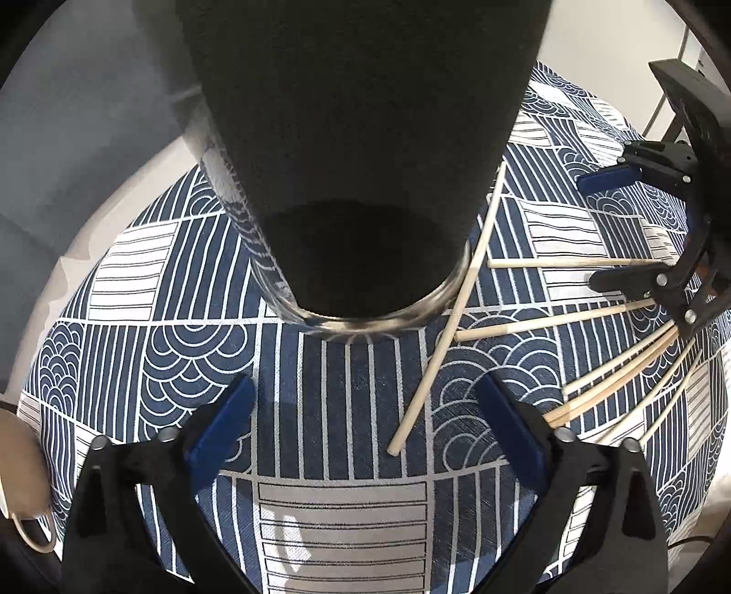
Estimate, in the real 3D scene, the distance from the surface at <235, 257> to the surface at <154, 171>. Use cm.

approx. 16.8 centimetres

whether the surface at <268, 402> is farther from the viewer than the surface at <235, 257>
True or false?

false

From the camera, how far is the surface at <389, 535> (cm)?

approx. 9.2 centimetres

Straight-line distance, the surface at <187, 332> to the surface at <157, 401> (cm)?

approx. 4.5 centimetres

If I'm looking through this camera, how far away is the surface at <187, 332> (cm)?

approx. 13.3 centimetres

